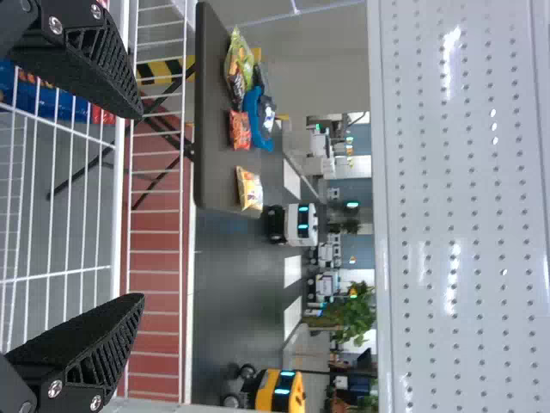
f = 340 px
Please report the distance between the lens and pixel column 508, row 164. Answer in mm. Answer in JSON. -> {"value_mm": 371}
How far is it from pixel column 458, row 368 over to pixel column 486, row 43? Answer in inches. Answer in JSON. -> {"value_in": 14.4}
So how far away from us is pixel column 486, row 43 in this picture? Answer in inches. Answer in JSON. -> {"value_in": 15.2}
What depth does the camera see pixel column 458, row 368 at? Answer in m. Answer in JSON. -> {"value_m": 0.361}
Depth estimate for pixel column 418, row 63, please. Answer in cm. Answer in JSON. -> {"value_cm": 39.6}
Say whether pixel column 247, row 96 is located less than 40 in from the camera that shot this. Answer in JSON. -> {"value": false}
